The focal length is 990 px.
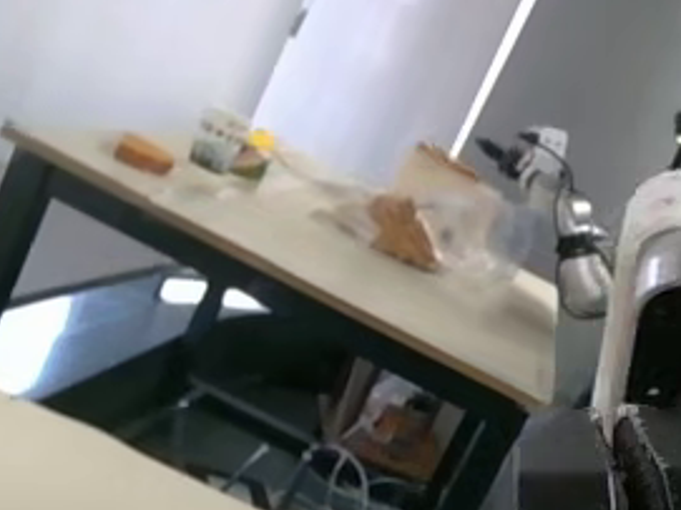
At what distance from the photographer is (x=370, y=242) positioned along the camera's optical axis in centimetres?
159.9

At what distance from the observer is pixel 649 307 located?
122mm

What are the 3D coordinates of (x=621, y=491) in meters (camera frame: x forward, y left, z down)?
(0.071, -0.021, 0.018)

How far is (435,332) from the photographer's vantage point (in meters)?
1.262

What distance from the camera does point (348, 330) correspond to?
1209 mm

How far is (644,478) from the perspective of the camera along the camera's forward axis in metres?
0.072

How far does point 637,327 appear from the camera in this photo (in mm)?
125

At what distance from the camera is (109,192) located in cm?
124.9

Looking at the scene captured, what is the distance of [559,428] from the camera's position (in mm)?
84

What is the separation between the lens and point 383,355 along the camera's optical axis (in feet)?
3.951
